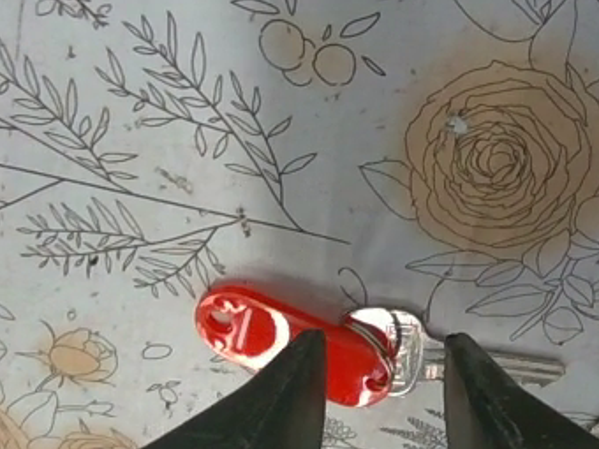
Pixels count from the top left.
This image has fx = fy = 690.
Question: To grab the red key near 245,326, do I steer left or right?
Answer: left

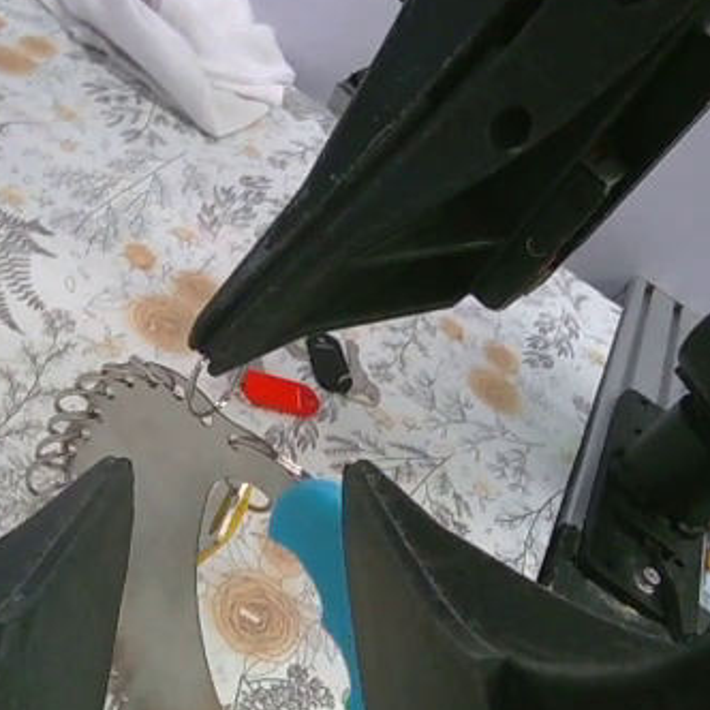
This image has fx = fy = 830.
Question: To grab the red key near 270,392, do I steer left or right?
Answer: right

